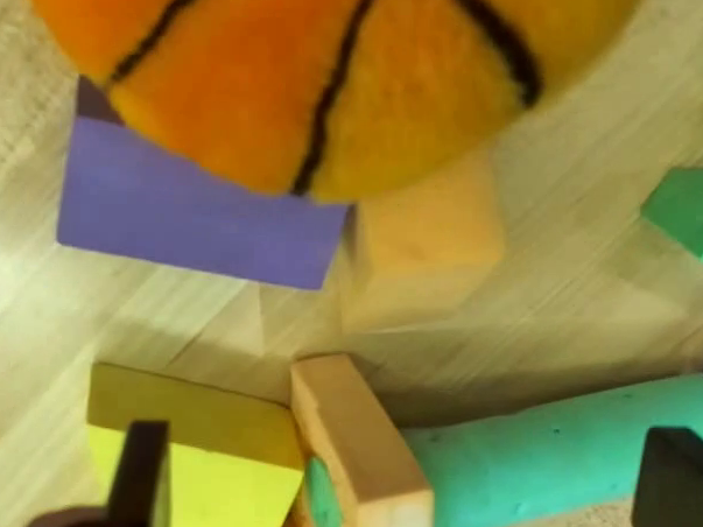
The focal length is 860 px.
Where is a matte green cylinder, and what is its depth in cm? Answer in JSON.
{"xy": [535, 463], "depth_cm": 28.4}
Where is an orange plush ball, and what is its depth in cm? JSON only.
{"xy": [318, 63], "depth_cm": 14.2}
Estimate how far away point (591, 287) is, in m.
0.301
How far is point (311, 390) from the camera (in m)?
0.287
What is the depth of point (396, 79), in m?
0.143
